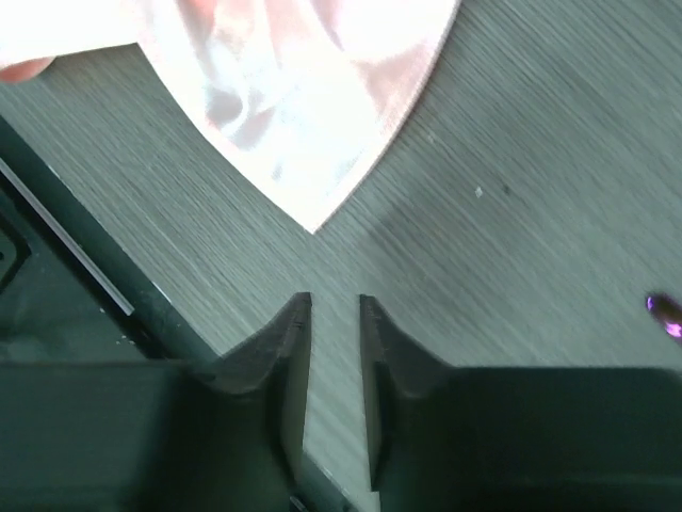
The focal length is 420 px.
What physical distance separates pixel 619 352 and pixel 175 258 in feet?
0.785

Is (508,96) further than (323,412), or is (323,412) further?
(323,412)

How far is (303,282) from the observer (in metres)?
0.229

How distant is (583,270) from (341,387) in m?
0.137

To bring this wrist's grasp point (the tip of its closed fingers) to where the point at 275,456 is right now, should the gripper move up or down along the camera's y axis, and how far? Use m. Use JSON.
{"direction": "down", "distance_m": 0.022}

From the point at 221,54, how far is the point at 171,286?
135mm

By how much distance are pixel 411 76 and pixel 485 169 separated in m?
0.055

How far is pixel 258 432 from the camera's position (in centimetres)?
6.6

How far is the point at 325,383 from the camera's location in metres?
0.236

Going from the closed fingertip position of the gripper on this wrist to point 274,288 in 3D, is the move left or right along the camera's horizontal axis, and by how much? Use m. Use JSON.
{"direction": "left", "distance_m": 0.035}

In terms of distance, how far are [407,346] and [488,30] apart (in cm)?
15.7

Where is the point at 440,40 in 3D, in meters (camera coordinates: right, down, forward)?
(0.045, -0.098, 0.189)

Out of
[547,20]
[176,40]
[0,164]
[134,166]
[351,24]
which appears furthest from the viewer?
[0,164]

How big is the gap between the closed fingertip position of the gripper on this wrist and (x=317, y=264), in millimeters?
77

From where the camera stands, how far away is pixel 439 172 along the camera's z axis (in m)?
0.200

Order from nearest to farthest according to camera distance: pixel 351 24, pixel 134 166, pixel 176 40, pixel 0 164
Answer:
pixel 351 24 → pixel 176 40 → pixel 134 166 → pixel 0 164

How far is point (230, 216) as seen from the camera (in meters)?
0.233

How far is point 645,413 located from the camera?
1.28 inches

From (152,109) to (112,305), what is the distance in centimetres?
12.7

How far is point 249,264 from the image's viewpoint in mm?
235

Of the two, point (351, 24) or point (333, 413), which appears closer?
point (351, 24)

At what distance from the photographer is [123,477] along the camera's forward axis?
0.033 metres

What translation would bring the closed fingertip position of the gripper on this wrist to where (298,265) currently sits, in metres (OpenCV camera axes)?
(-0.021, -0.013, 0.078)

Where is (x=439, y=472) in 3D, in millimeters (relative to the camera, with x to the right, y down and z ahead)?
(12, 27, 53)

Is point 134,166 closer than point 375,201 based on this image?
No

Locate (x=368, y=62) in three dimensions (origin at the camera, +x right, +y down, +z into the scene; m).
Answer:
(0.012, -0.092, 0.199)

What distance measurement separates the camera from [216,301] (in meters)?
0.245
